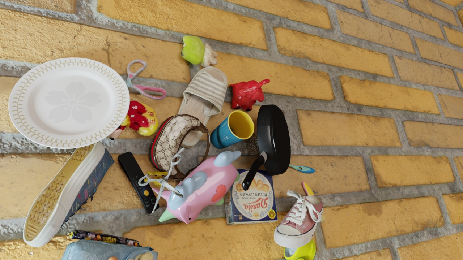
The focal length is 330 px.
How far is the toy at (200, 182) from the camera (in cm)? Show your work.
Edges: (161, 215), (239, 156)
Real size across the line of sight ~ 22.9 cm
Size in the image = sqrt((239 - 161)**2 + (215 - 156)**2) = 98 px
Distance = focal length * real size / size in the image = 330 * 22.9 / 98 = 77.1 cm
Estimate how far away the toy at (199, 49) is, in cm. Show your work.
Edges: (181, 54), (217, 54)
Real size across the line of sight ~ 10.6 cm
Size in the image = 217 - 181 = 36 px
Distance = focal length * real size / size in the image = 330 * 10.6 / 36 = 97.2 cm
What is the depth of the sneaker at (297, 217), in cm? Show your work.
Edges: (308, 195), (290, 248)
Real size across the line of sight ~ 15.1 cm
Size in the image = sqrt((308 - 290)**2 + (248 - 195)**2) = 56 px
Distance = focal length * real size / size in the image = 330 * 15.1 / 56 = 89.0 cm
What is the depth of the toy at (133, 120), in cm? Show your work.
Edges: (108, 137), (155, 111)
Real size across the line of sight ~ 12.7 cm
Size in the image = sqrt((155 - 108)**2 + (137 - 111)**2) = 54 px
Distance = focal length * real size / size in the image = 330 * 12.7 / 54 = 77.6 cm
